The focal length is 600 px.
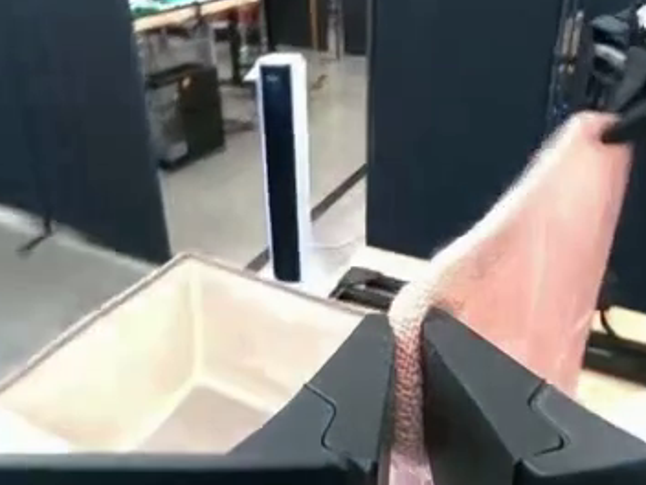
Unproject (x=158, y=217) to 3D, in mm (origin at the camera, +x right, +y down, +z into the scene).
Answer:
(-678, -103, 2503)

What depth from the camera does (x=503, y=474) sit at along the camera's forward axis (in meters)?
0.061

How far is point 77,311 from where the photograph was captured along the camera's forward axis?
2.417 metres

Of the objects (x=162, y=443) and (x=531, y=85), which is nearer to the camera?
(x=162, y=443)

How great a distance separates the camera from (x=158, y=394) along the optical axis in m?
0.760

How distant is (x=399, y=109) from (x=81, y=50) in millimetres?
1352

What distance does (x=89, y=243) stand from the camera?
110.75 inches

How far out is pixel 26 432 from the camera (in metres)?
0.518

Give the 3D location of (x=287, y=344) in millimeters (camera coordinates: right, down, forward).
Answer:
(-43, 124, 729)

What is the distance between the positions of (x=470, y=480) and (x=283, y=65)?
2.094m

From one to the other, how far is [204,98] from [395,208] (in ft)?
7.776

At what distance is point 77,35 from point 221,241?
3.581 ft

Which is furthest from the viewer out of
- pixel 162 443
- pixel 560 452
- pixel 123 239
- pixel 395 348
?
pixel 123 239

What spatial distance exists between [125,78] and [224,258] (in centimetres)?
90.3

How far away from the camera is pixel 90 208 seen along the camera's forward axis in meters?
2.689

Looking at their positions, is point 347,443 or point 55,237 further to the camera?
point 55,237

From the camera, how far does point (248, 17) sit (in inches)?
178.08

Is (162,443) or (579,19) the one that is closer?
(162,443)

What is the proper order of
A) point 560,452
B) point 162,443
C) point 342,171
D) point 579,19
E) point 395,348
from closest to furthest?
1. point 560,452
2. point 395,348
3. point 162,443
4. point 579,19
5. point 342,171

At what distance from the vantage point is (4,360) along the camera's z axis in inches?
85.50

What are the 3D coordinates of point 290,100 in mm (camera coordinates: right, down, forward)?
(-112, -505, 2112)

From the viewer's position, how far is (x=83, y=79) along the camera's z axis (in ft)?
7.678

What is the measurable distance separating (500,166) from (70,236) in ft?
6.978
